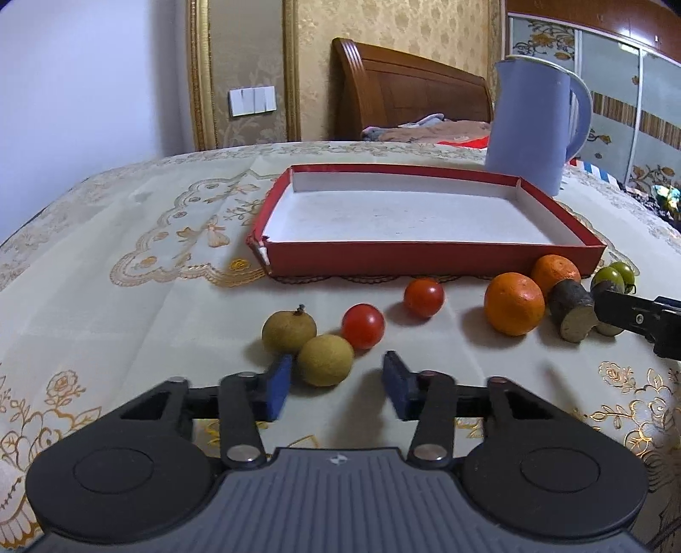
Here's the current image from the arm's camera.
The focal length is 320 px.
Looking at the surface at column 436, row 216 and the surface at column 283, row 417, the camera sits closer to the surface at column 283, row 417.
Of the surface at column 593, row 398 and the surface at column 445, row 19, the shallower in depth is the surface at column 593, row 398.
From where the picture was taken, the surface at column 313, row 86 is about 107.4 centimeters away.
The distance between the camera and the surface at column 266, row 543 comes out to 3.6 centimeters.
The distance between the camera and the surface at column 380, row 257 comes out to 22.9 centimeters.
